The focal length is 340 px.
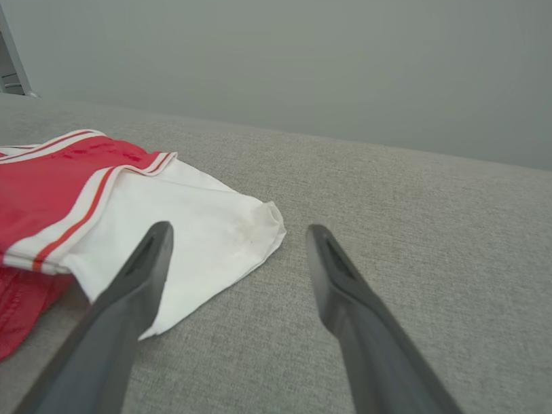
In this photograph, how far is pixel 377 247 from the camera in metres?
0.219

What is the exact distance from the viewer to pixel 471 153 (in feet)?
1.790

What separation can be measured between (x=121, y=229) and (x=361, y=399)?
0.495 feet

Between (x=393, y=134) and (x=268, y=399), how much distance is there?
48.9cm

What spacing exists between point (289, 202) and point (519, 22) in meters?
0.412

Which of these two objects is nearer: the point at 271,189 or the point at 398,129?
the point at 271,189

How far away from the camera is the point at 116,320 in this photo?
0.228 ft

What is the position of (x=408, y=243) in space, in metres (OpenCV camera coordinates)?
(0.082, 0.023, 0.225)

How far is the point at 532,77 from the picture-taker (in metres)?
0.472

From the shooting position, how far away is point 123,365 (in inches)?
2.67

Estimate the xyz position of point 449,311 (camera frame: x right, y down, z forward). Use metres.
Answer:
(0.089, 0.054, 0.187)

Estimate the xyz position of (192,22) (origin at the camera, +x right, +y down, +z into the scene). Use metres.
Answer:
(-0.131, -0.294, 0.508)

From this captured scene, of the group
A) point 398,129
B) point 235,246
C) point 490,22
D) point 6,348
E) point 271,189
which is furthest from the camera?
point 398,129

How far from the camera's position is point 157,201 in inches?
8.19

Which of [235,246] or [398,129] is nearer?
[235,246]

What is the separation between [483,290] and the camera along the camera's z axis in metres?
0.202

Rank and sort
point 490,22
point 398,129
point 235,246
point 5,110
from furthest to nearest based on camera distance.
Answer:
point 398,129 → point 490,22 → point 5,110 → point 235,246

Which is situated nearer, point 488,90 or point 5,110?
point 5,110

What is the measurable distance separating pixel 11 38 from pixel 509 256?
88.1 centimetres

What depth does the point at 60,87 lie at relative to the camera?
2.147 ft

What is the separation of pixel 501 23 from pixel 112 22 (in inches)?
22.74

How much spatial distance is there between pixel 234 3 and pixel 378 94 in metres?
0.252

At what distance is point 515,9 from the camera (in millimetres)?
430
